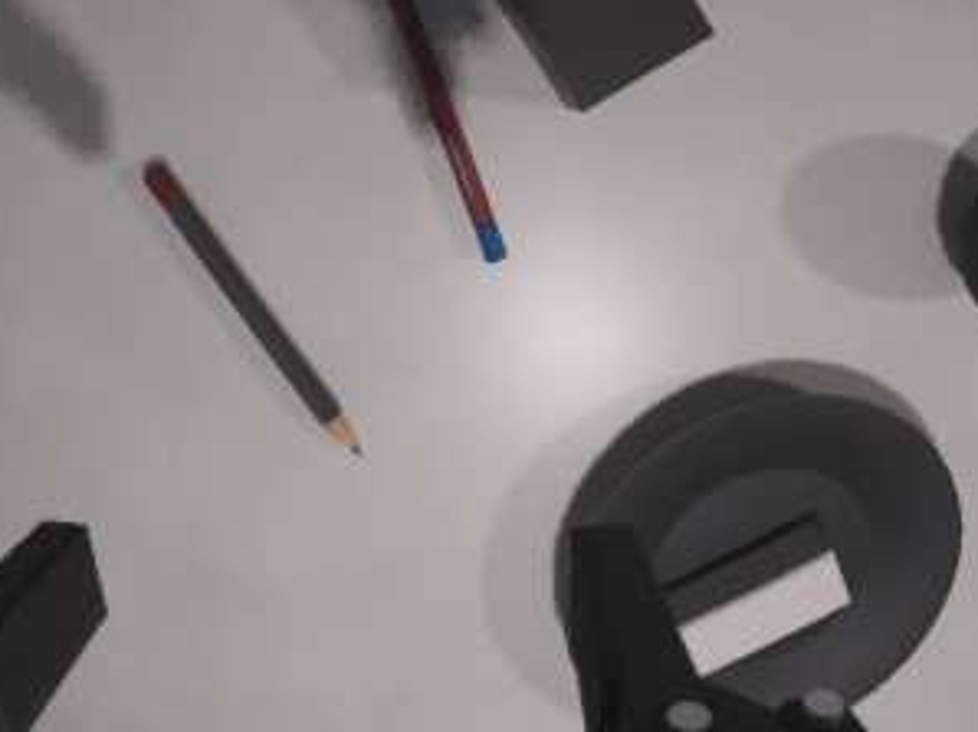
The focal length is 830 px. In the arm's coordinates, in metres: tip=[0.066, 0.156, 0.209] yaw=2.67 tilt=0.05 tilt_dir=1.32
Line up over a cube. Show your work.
Cube: at (602, 8)
Spot straight below the gripper: (399, 308)
Offset right in the image: about 0.061 m
Offset up in the image: about 0.095 m
Image right, in the arm's axes = (cos(yaw), sin(yaw)) = (cos(2.67), sin(2.67)) = (-0.891, 0.454)
Image up, in the arm's axes = (-sin(yaw), cos(yaw)) = (-0.454, -0.891)
Move = offset right * image right + offset up * image up = 0.061 * (-0.891, 0.454) + 0.095 * (-0.454, -0.891) = (-0.097, -0.057) m
Target = tip + move = (0.066, 0.156) + (-0.097, -0.057) = (-0.031, 0.099) m
Distance to move = sqrt((-0.097)^2 + (-0.057)^2) = 0.113 m
Lined up before the move (within 0.02 m)? 0.113 >= 0.02, so no
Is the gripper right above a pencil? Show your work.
Pencil: at (247, 303)
Spot straight below the gripper: (399, 308)
Offset right in the image: about -0.050 m
Offset up in the image: about 0.005 m
Image right, in the arm's axes = (cos(yaw), sin(yaw)) = (cos(2.67), sin(2.67)) = (-0.891, 0.454)
Image up, in the arm's axes = (-sin(yaw), cos(yaw)) = (-0.454, -0.891)
Move = offset right * image right + offset up * image up = -0.050 * (-0.891, 0.454) + 0.005 * (-0.454, -0.891) = (0.042, -0.027) m
Target = tip + move = (0.066, 0.156) + (0.042, -0.027) = (0.108, 0.129) m
Distance to move = sqrt(0.042^2 + (-0.027)^2) = 0.050 m
Lined up (within 0.02 m)? 0.050 >= 0.02, so no
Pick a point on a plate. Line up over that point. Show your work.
Plate: at (782, 490)
Spot straight below the gripper: (399, 308)
Offset right in the image: about 0.141 m
Offset up in the image: about -0.072 m
Image right, in the arm's axes = (cos(yaw), sin(yaw)) = (cos(2.67), sin(2.67)) = (-0.891, 0.454)
Image up, in the arm's axes = (-sin(yaw), cos(yaw)) = (-0.454, -0.891)
Move = offset right * image right + offset up * image up = 0.141 * (-0.891, 0.454) + (-0.072) * (-0.454, -0.891) = (-0.093, 0.128) m
Target = tip + move = (0.066, 0.156) + (-0.093, 0.128) = (-0.027, 0.284) m
Distance to move = sqrt((-0.093)^2 + 0.128^2) = 0.158 m
Lined up before the move (within 0.02 m)? 0.158 >= 0.02, so no
